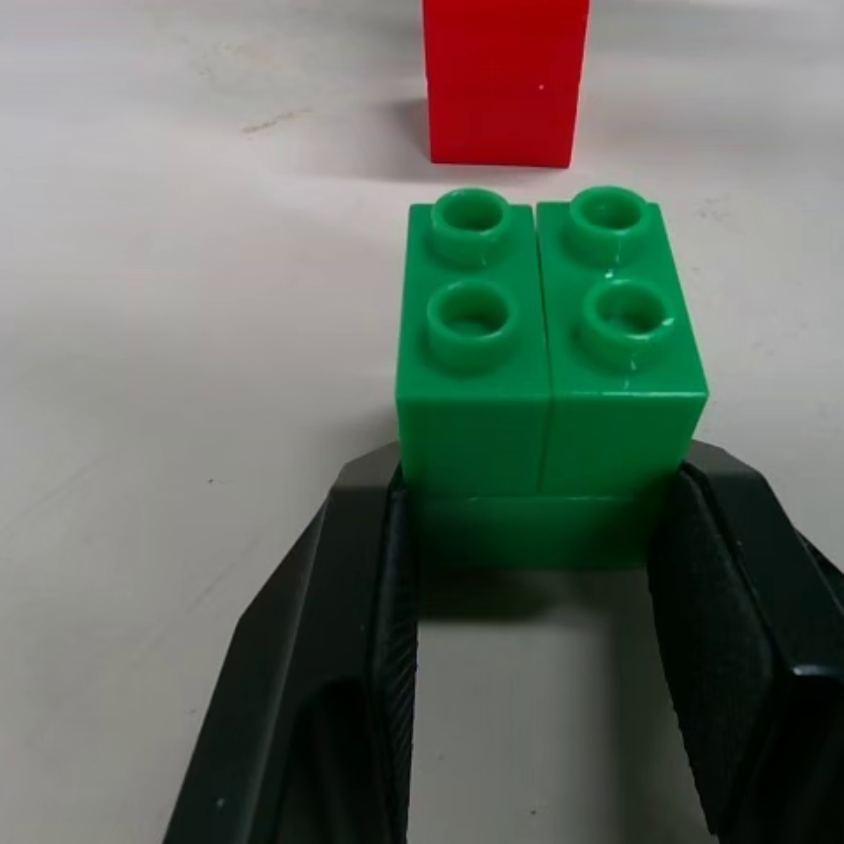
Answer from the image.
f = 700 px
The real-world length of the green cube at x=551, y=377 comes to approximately 4.8 cm.
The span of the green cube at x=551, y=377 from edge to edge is 3.3 cm.
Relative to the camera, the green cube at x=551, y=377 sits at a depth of 7.4 cm.
